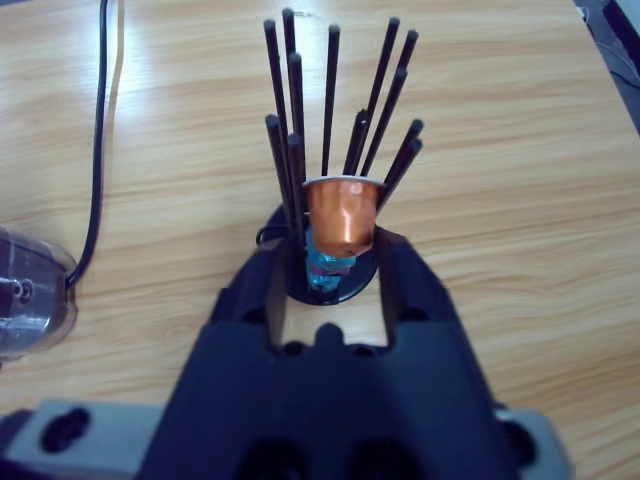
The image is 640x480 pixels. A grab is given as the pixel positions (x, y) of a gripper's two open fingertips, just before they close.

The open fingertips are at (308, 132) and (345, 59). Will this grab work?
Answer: No

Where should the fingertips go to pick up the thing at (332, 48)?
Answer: [[306, 94], [350, 95]]

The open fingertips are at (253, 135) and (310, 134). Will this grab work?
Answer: No

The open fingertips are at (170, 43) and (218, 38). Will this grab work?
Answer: No

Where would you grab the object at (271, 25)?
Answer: [[249, 103], [308, 94]]

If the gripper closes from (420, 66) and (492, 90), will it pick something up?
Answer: No

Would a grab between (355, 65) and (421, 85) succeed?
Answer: Yes

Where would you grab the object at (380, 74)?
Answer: [[345, 94], [413, 115]]

